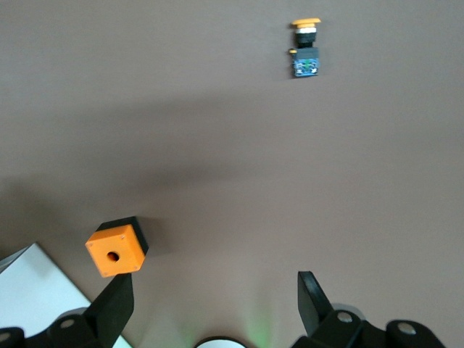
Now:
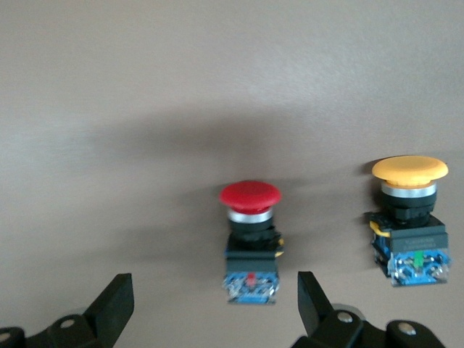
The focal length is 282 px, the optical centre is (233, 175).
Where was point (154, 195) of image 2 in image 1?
[191, 31]
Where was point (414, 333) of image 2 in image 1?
on the gripper
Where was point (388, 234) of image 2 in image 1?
[295, 51]
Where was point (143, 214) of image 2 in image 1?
[184, 41]
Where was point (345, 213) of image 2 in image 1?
[280, 48]
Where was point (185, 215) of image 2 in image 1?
[205, 44]
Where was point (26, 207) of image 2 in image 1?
[122, 34]
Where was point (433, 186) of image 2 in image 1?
[315, 28]
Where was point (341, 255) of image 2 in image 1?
[277, 70]
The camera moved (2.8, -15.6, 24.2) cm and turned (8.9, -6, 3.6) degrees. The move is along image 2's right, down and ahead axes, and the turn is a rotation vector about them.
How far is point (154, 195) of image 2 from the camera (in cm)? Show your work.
Same point in image 1: (191, 31)
Lens distortion: small
Corrected for the turn = (191, 31) rotated by (-8.9, 6, -3.6) degrees = (216, 86)
Disparity in y = 86 - 195 = -109 px
Pixels from centre = 86 - 175 = -89 px
Depth = (focal length × move down - pixels from centre × move ahead) / disparity = (282 × (-15.6) - (-89) × 24.2) / (-109) = (-4399.2 - (-2153.8)) / (-109) = -2245.4 / (-109) = 20.6 cm
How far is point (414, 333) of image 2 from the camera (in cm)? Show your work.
Same point in image 1: it moves with the camera, so can't triangulate
Depth ≈ 9.2 cm
